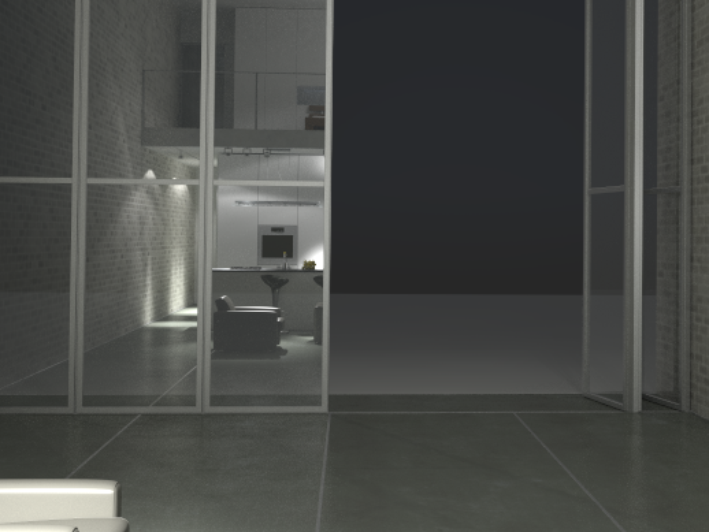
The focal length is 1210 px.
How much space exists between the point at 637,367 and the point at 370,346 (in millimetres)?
6777

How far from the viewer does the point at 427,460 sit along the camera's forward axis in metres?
8.53

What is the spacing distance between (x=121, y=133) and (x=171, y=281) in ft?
4.45

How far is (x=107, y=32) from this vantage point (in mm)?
10677

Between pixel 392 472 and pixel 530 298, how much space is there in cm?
2262

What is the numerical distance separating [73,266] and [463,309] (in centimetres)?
1573

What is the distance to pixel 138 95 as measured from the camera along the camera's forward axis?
421 inches

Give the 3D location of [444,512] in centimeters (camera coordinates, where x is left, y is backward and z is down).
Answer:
(-51, -693, 139)

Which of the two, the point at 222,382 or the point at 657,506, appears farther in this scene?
the point at 222,382

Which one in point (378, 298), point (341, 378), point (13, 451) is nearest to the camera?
point (13, 451)

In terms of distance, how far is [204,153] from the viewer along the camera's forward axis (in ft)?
35.1

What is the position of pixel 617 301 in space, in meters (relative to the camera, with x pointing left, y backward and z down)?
(-2.41, -10.96, 0.33)

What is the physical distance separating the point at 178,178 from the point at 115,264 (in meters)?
0.92

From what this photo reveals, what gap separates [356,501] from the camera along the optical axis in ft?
23.7

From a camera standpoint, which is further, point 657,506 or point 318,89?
point 318,89

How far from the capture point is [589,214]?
1166cm

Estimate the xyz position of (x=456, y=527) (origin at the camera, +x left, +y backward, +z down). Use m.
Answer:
(-0.55, -6.58, 1.40)

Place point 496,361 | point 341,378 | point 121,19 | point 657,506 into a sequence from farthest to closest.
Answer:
point 496,361 → point 341,378 → point 121,19 → point 657,506

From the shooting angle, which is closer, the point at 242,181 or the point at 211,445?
the point at 211,445

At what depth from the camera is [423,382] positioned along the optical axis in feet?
42.7

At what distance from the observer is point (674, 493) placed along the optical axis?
7388 millimetres

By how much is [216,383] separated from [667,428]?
152 inches

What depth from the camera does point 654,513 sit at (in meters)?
6.85
